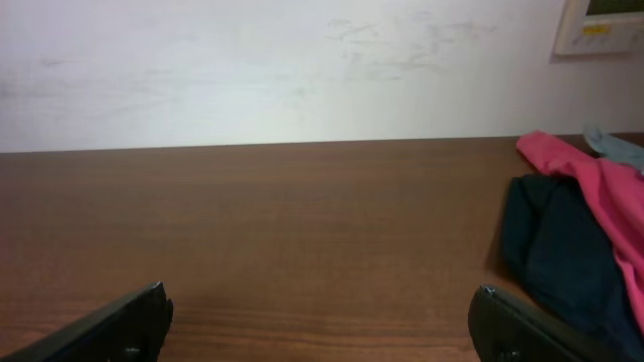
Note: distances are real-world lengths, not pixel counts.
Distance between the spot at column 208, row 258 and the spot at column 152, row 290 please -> About 0.29 meters.
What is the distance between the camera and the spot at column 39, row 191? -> About 0.52 meters.
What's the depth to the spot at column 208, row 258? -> About 0.36 meters.
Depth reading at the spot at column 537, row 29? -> About 0.51 meters.
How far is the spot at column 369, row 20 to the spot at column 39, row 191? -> About 0.60 meters.
